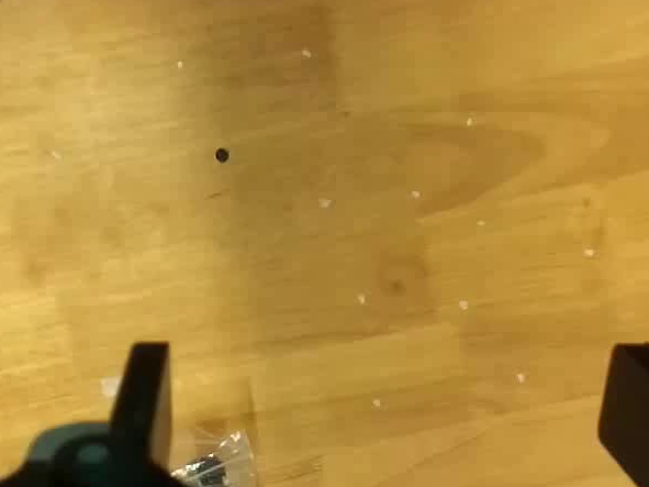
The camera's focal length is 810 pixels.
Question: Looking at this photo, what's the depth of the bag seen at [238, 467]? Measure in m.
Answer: 0.569

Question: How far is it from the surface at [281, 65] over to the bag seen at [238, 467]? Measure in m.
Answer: 0.282

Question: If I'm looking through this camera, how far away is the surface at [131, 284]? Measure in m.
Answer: 0.545

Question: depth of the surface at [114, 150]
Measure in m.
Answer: 0.535

